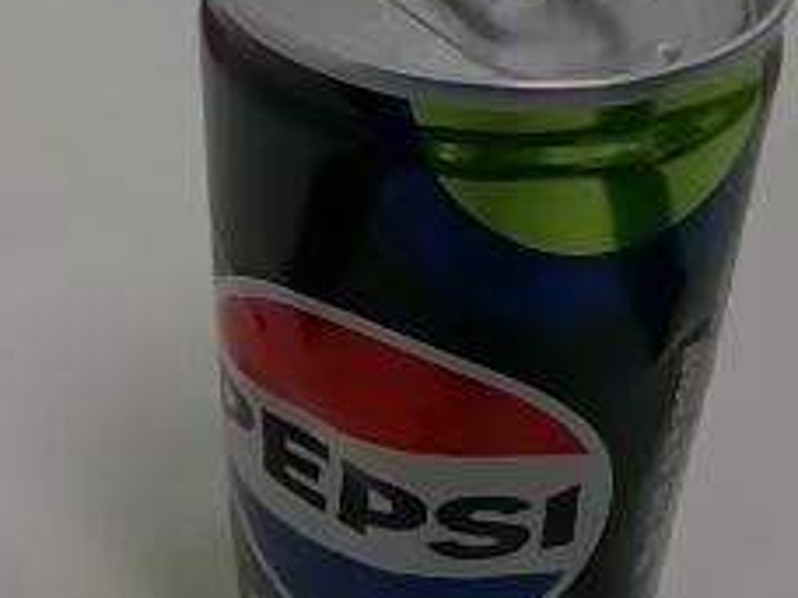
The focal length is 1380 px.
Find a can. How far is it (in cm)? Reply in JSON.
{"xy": [481, 180], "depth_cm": 10.6}
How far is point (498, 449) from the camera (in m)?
0.124
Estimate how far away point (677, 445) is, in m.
0.139
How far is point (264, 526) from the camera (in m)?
0.145
